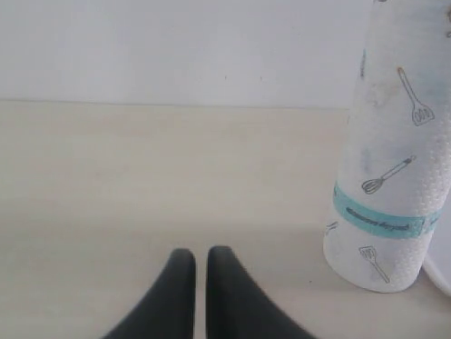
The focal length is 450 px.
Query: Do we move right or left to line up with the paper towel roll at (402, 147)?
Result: right
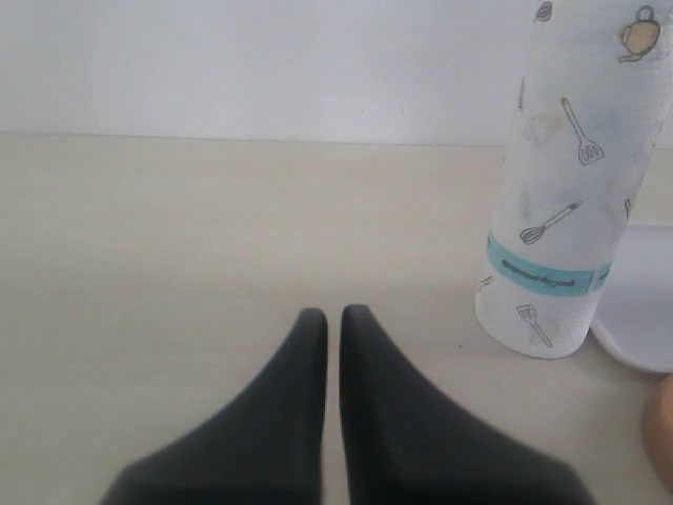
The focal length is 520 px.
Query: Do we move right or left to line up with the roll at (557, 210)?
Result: right
